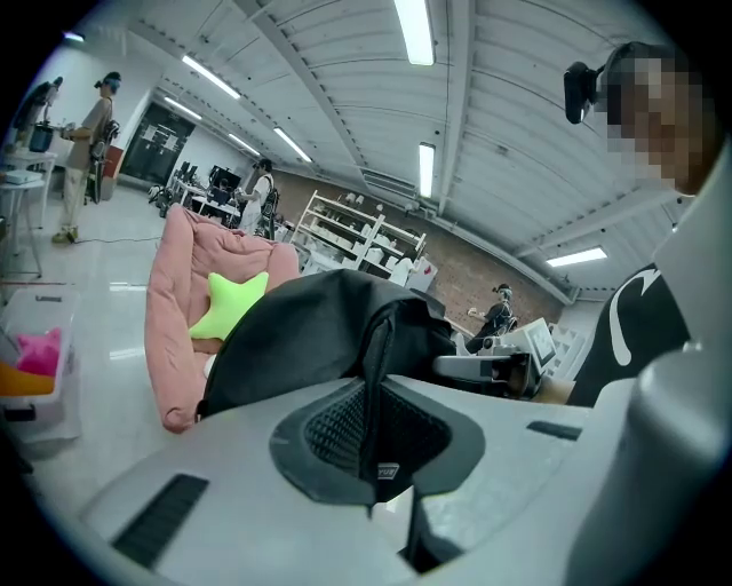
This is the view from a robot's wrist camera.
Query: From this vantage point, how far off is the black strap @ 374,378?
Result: Roughly 0.3 ft
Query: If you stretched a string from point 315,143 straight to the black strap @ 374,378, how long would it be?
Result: Roughly 16.1 ft
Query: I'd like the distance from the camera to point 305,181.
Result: Roughly 14.9 ft
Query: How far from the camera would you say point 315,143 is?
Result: Roughly 10.6 ft
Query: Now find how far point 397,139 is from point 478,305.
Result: Roughly 12.0 ft
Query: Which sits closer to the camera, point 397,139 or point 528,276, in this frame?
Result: Point 397,139
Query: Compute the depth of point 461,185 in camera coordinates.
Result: Roughly 8.1 ft
